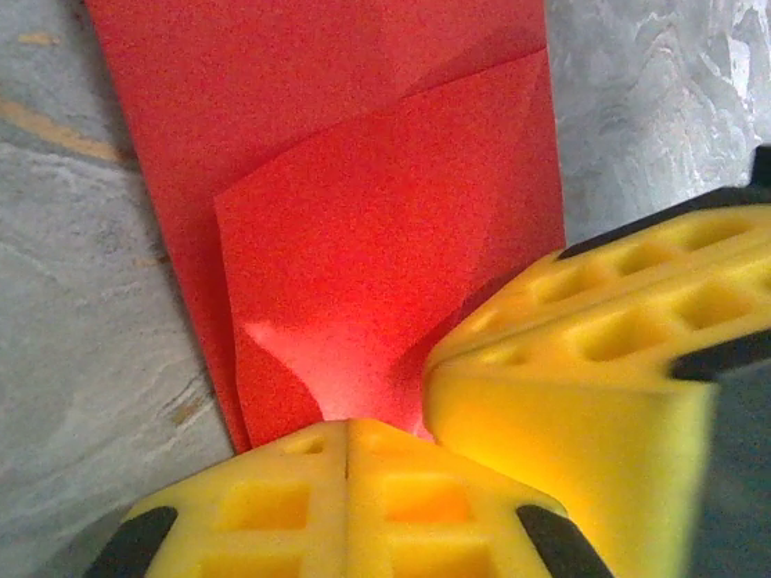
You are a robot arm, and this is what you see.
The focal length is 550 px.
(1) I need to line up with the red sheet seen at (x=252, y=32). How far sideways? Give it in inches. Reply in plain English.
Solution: 0.5 inches to the left to line up with the red sheet seen at (x=252, y=32).
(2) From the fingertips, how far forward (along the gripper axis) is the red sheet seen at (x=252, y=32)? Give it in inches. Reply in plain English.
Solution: That'd be 0.4 inches.
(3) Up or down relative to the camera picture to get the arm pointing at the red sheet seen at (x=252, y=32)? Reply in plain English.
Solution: Up, in its own frame.
